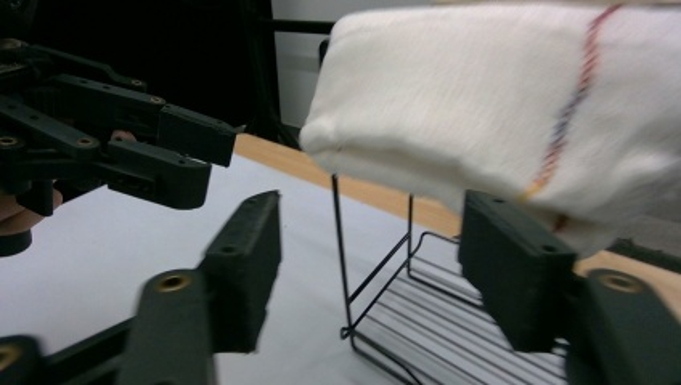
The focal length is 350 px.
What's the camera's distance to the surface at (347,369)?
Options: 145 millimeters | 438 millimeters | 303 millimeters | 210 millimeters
303 millimeters
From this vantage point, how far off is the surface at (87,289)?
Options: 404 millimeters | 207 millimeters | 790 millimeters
404 millimeters
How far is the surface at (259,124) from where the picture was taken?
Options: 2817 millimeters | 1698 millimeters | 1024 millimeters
1698 millimeters
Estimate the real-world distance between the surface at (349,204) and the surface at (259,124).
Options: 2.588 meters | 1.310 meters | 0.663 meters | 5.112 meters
1.310 meters
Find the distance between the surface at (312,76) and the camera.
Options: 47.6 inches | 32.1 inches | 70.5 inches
70.5 inches
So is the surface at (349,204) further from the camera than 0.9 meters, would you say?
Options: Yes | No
No
